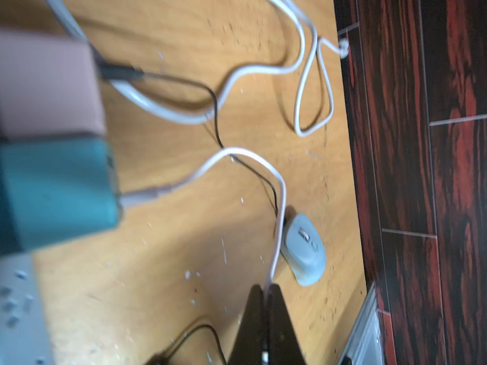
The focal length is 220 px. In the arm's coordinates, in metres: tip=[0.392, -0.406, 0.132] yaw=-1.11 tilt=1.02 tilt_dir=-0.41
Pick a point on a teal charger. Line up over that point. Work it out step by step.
Teal charger: pixel (38, 189)
Where the gripper would land: (140, 252)
Offset right in the image: about -0.064 m
Offset up in the image: about 0.042 m
Image right, in the arm's axes = (cos(yaw), sin(yaw)) = (cos(-1.11), sin(-1.11)) = (0.445, -0.896)
Image up, in the arm's axes = (-sin(yaw), cos(yaw)) = (0.896, 0.445)
Move = offset right * image right + offset up * image up = -0.064 * (0.445, -0.896) + 0.042 * (0.896, 0.445) = (0.009, 0.076) m
Goal = tip + move = (0.392, -0.406) + (0.009, 0.076) = (0.401, -0.330) m
Distance to move = sqrt(0.009^2 + 0.076^2) = 0.077 m
Lined up before the move (within 0.02 m)? 0.077 >= 0.02, so no
